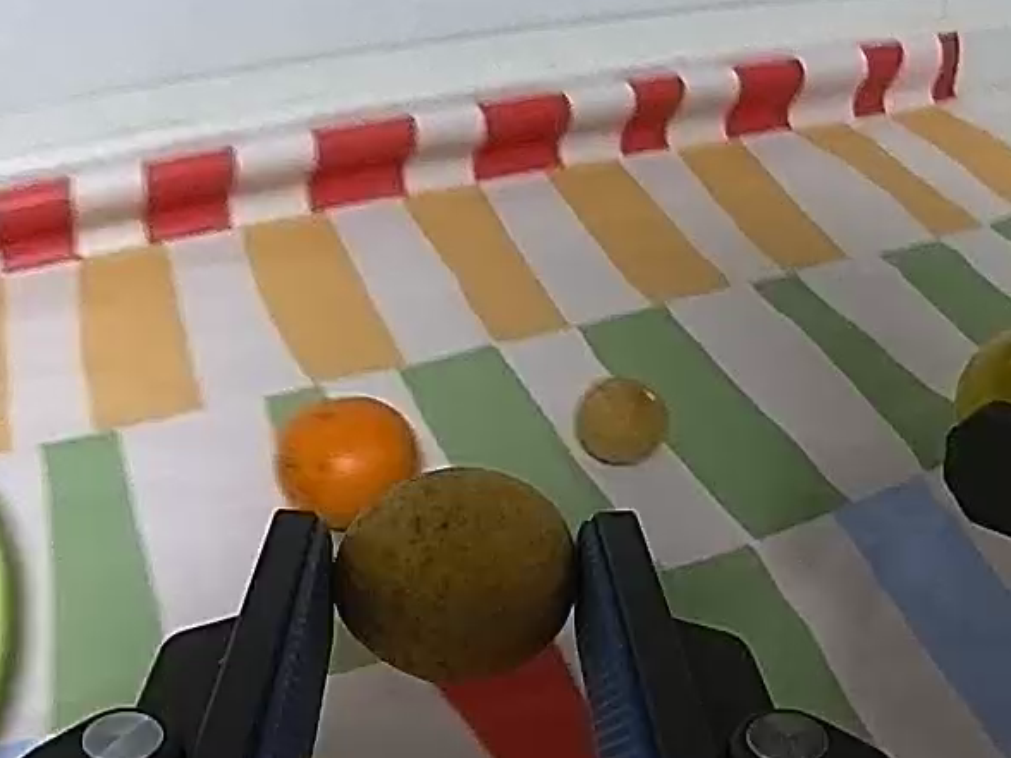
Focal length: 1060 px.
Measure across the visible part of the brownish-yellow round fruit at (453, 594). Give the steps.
Actual size ~ 2.5 cm
Opposite edges: (449, 468), (456, 679)
Size in pixels = sqrt((456 - 449)**2 + (679 - 468)**2) = 211 px
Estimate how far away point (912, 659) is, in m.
0.26
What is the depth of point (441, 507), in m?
0.12
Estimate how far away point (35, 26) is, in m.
0.39
